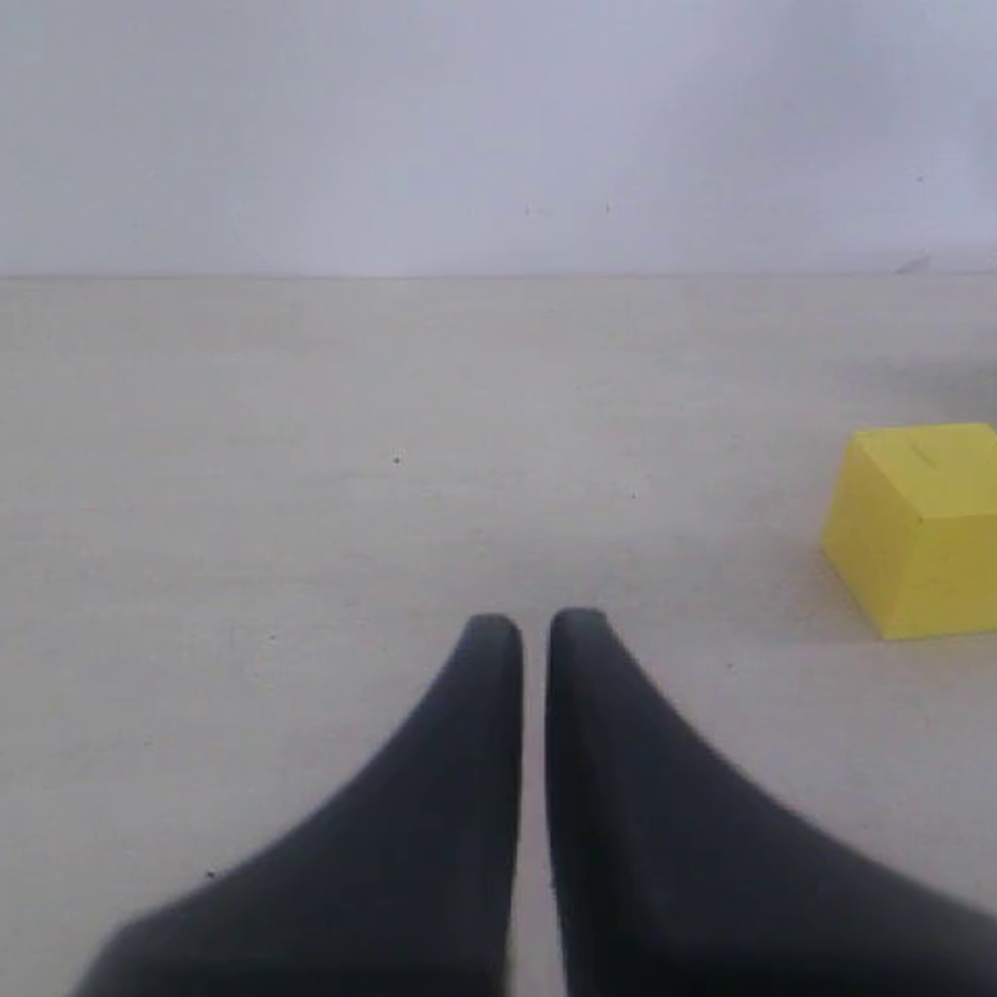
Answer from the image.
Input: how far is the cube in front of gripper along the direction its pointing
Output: Close to 23.1 centimeters.
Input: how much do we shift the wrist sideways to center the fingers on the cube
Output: I'd say 14.3 centimeters right.
